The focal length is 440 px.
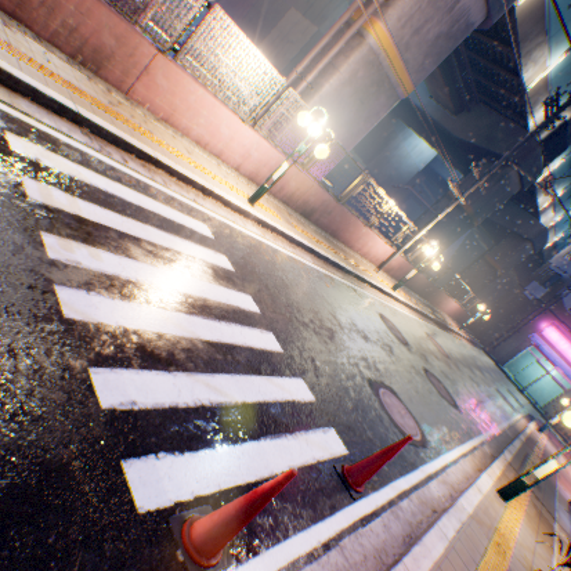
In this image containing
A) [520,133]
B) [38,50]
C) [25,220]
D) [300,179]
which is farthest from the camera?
[520,133]

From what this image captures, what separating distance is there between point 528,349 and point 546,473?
3634 cm

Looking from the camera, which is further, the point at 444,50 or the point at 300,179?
the point at 444,50

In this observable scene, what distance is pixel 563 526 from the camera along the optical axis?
34.4 feet

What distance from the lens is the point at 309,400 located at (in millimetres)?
5440

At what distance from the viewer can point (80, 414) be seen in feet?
9.08

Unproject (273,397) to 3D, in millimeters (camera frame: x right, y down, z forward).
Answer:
(-143, 1227, 4808)

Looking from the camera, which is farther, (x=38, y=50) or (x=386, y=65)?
(x=386, y=65)

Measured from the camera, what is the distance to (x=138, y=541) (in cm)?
247

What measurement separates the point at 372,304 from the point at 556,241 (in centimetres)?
3530

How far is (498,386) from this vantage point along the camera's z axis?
25.4m

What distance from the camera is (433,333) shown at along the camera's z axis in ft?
65.2

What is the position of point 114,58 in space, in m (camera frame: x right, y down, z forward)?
(-2.91, -3.82, 7.44)

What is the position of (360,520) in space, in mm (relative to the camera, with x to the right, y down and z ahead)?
(733, 2335, 4384)

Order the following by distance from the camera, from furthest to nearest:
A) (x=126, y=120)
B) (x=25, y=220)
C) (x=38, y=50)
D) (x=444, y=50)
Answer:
(x=444, y=50), (x=126, y=120), (x=38, y=50), (x=25, y=220)

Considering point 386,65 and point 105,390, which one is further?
point 386,65

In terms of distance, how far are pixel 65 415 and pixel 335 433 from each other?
136 inches

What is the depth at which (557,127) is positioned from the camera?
22242 mm

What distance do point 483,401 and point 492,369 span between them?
630 inches

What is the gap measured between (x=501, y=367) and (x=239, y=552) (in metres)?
38.5

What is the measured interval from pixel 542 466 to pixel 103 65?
10248 mm

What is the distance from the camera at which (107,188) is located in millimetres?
5351

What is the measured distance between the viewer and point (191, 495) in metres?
2.99
